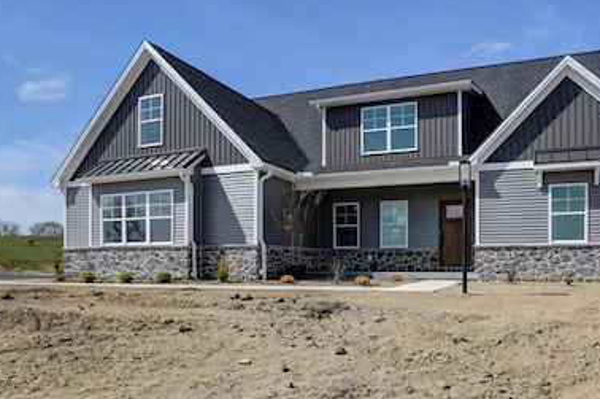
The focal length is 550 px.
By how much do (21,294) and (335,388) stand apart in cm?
954

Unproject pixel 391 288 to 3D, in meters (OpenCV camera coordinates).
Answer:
(2.02, 1.97, 12.07)

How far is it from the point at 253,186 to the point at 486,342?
11.3 metres

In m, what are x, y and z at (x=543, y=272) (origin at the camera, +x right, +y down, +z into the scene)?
(6.61, 1.98, 14.69)

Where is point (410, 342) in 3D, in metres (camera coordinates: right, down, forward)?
(1.25, 1.62, 6.12)

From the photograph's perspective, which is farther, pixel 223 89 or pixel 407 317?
pixel 223 89

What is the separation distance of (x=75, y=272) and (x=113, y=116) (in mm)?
5482

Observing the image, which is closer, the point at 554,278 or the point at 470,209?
the point at 554,278

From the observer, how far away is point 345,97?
18.3 metres

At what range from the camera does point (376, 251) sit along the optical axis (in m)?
18.4

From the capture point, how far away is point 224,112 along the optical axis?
59.3 ft

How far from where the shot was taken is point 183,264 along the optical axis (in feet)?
55.0

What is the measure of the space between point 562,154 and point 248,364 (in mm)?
12096

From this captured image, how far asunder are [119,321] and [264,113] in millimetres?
14656

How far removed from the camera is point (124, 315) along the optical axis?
839 centimetres

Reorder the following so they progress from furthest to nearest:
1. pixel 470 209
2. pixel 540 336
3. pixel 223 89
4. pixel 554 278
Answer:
1. pixel 223 89
2. pixel 470 209
3. pixel 554 278
4. pixel 540 336

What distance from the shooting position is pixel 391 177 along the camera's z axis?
56.0 feet

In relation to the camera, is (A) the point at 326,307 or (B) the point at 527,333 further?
(A) the point at 326,307

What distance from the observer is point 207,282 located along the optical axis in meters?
16.0

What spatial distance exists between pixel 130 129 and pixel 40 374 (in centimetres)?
1487

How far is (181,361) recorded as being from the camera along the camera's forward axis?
5700mm

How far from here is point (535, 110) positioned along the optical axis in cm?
1531

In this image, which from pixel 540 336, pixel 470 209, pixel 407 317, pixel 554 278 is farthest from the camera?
pixel 470 209
